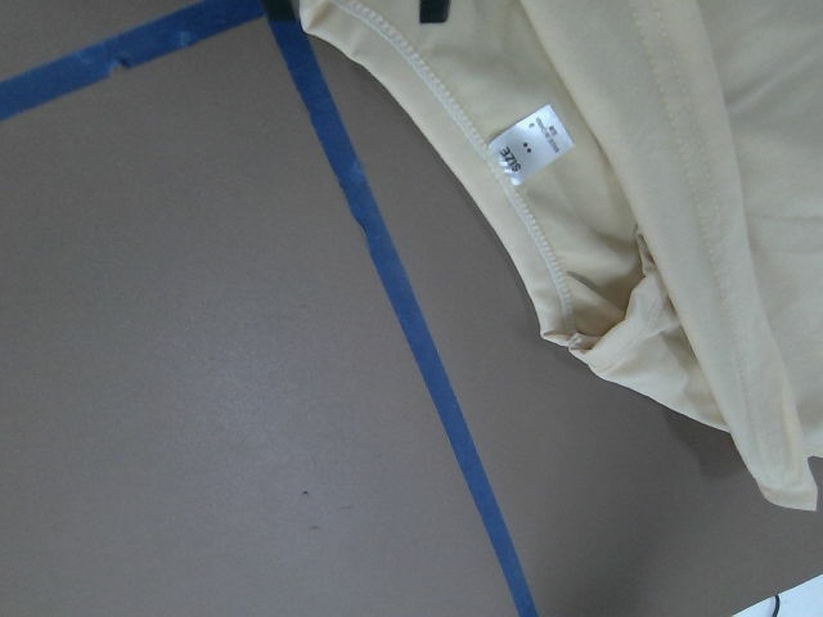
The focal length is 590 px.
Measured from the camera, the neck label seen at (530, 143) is 22 cm away.
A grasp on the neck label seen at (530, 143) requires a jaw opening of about 3 cm.
